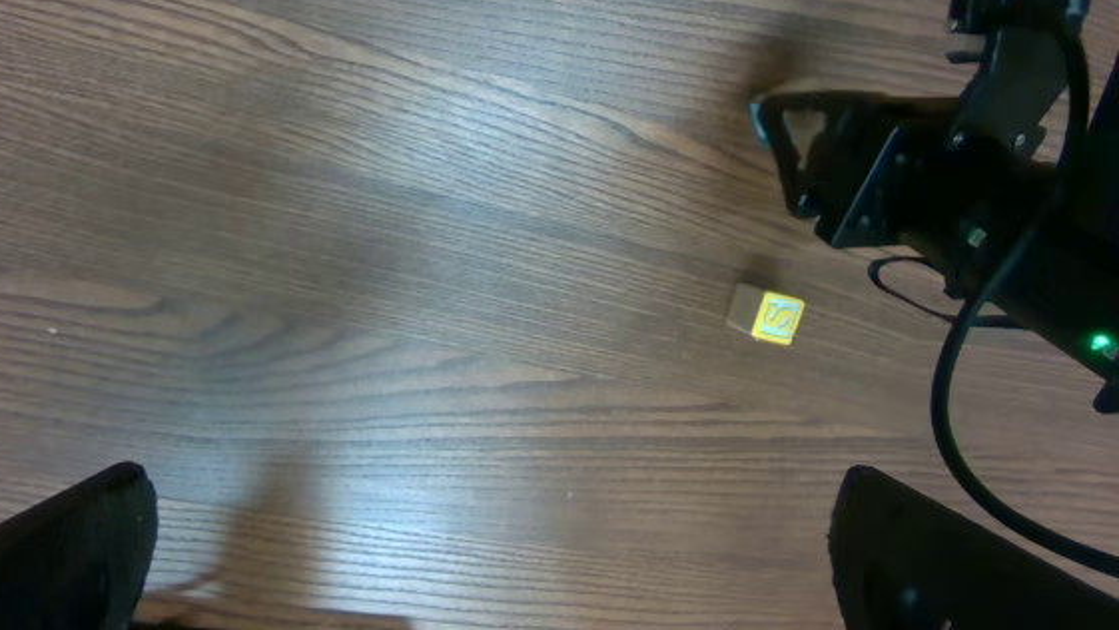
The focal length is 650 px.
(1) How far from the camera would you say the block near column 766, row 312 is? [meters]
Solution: Approximately 0.397 meters.
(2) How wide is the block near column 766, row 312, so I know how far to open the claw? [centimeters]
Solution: Maybe 2.9 centimeters.
